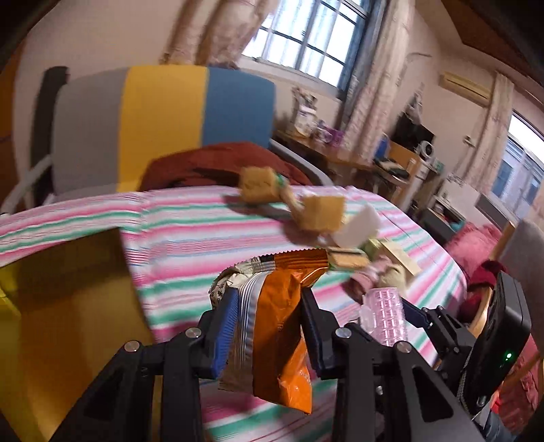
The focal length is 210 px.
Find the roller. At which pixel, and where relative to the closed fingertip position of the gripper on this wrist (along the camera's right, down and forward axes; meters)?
[386, 316], offset (0.103, 0.034, 0.021)

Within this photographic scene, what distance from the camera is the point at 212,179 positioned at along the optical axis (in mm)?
474

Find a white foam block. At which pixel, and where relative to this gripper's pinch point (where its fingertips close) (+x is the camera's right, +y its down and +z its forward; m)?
(357, 227), offset (0.165, -0.052, 0.227)

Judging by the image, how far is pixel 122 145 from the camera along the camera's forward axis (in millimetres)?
668

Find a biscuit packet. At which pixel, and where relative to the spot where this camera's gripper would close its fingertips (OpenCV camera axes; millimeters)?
(346,258), offset (141, 2, 223)

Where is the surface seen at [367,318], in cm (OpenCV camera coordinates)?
(8.5, 6.9, 15.4)

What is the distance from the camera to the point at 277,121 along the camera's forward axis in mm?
1285

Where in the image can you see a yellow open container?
[61,272]

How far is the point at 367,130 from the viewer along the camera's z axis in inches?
55.52

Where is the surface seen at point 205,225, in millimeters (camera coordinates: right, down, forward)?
(-109, -21, 353)

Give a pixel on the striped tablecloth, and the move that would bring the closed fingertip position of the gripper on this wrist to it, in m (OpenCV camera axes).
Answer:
[203,238], offset (-0.102, -0.034, 0.196)

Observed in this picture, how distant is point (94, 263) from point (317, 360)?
0.31 metres

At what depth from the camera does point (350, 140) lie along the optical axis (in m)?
1.50

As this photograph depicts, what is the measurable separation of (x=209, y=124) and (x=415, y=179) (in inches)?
84.19

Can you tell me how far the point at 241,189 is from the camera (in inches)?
15.35

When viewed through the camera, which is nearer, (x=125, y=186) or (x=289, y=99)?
(x=125, y=186)

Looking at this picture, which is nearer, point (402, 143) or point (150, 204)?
point (150, 204)

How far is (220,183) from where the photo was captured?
484 millimetres

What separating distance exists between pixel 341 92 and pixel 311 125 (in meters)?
0.59

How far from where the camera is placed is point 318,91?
4.280 ft

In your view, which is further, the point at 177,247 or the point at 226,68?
the point at 226,68

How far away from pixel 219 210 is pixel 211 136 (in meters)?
0.64
